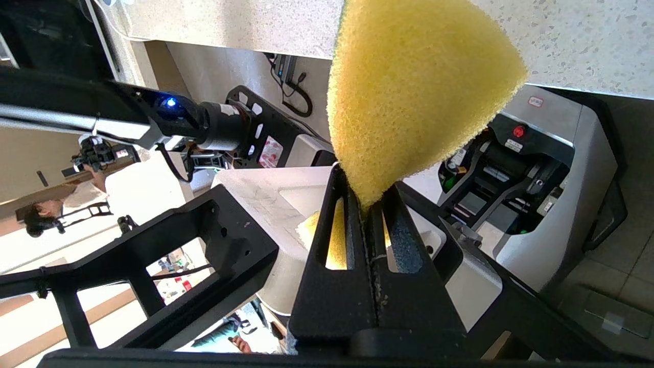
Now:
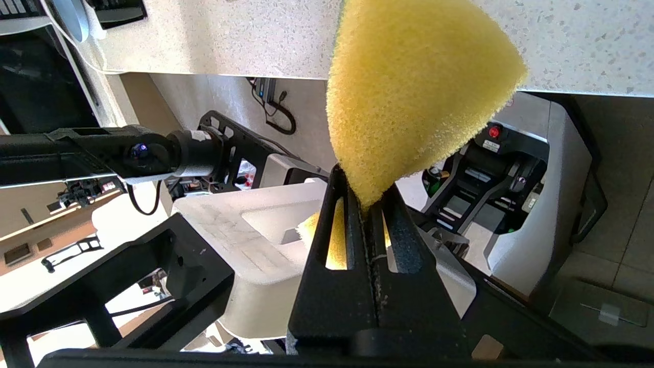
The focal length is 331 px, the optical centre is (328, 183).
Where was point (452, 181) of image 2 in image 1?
[469, 178]
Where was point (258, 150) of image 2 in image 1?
[287, 129]
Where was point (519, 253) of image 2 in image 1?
[530, 255]
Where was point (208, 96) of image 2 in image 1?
[225, 71]
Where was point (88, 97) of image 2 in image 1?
[110, 62]
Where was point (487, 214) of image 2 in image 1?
[500, 214]
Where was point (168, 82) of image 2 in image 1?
[186, 53]
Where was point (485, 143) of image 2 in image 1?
[508, 142]
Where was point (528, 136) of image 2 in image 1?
[553, 138]
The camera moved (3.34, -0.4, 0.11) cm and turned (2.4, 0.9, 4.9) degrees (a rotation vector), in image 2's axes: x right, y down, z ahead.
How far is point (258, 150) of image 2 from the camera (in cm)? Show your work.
Same point in image 1: (287, 129)
Lens distortion: small
With the camera's turn undone = (287, 129) rotated by (-2.4, -0.9, -4.9) degrees = (278, 147)
Disparity in x = 278 - 258 = 20 px
Pixels from centre = 278 - 328 = -50 px
Depth = (focal length * move right - pixels from centre * move ahead) / disparity = (331 * 3.34 - (-50) * 0.11) / 20 = (1105.54 - (-5.5)) / 20 = 1111.04 / 20 = 55.6 cm
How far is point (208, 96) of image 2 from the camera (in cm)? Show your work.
Same point in image 1: (225, 71)
Lens distortion: small
With the camera's turn undone = (225, 71) rotated by (-2.4, -0.9, -4.9) degrees = (212, 95)
Disparity in x = 212 - 208 = 4 px, too small to triangulate
Depth by eye ≈ 237.8 cm
